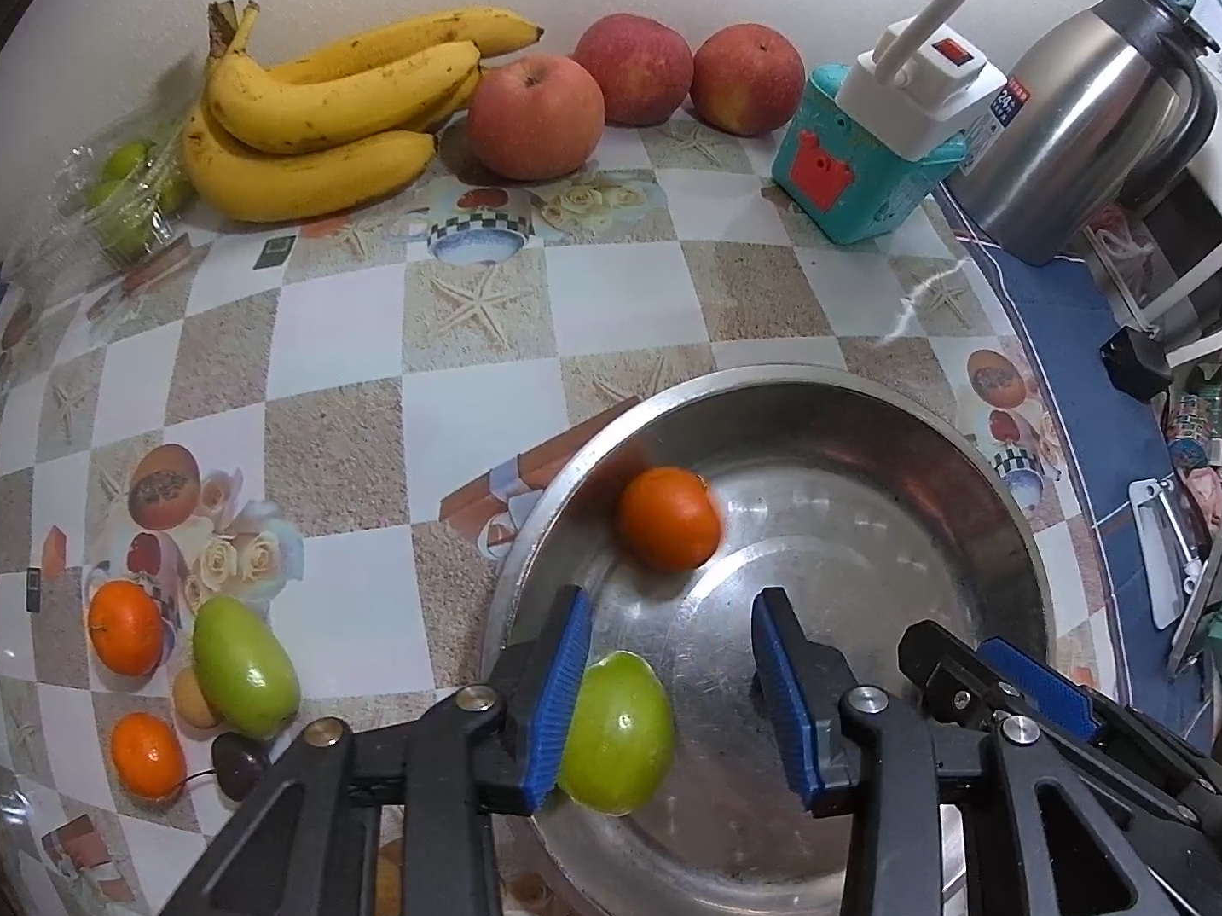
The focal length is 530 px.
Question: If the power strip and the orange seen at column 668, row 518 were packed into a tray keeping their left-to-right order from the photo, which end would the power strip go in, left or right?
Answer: Right

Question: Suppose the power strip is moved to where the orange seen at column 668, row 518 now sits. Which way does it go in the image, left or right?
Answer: Left

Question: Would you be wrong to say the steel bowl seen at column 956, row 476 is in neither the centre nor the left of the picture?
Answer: No

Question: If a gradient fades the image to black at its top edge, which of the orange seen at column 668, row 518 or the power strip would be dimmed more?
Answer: The power strip

